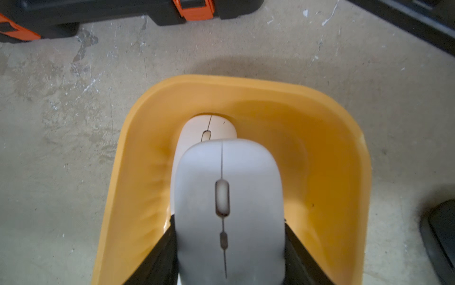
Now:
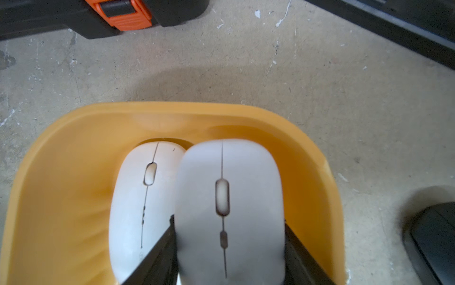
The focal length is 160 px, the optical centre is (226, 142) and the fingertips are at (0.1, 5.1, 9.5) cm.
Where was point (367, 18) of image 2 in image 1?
[411, 23]
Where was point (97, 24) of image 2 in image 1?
[171, 14]
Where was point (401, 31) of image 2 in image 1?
[444, 37]
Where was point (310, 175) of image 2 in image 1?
[346, 146]
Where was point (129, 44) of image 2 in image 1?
[190, 32]
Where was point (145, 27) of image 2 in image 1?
[207, 19]
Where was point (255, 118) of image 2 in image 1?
[300, 95]
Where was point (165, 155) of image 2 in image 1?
[218, 125]
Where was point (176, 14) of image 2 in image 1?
[235, 9]
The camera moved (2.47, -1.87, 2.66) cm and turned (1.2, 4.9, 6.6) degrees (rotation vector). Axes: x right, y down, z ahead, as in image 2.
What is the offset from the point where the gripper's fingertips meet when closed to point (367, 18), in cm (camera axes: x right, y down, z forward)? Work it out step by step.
Same point in image 1: (411, 23)
Lens distortion: small
Without the rotation = (411, 23) rotated by (-1.2, -4.9, -6.6) degrees = (367, 20)
Shift in y = 20 - 18 = 2 px, too small to triangulate
Estimated depth ≈ 13.5 cm
Right of the camera ≈ 12.0 cm
Down from the camera ≈ -9.8 cm
From the fingertips = (right, down, depth) - fingertips = (12.0, -9.8, 13.5) - (0.1, 5.1, 9.5) = (11.9, -14.9, 4.0) cm
Is that point where the fingertips would close? no
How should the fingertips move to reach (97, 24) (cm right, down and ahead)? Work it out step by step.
Same point in image 1: (171, 14)
Lens distortion: small
Without the rotation = (171, 14) rotated by (-1.2, -4.9, -6.6) degrees = (142, 23)
Shift in x = 142 - 97 = 45 px
Pixels from centre = 142 - 226 = -84 px
Depth = (focal length · move right - pixels from centre · move ahead) / shift = (160 · 2.47 - (-84) · 2.66) / 45 = (395.2 - (-223.44)) / 45 = 618.64 / 45 = 13.7 cm
Right of the camera ≈ -11.1 cm
Down from the camera ≈ -9.5 cm
From the fingertips = (right, down, depth) - fingertips = (-11.1, -9.5, 13.7) - (0.1, 5.1, 9.5) = (-11.2, -14.6, 4.2) cm
Is that point where the fingertips would close? no
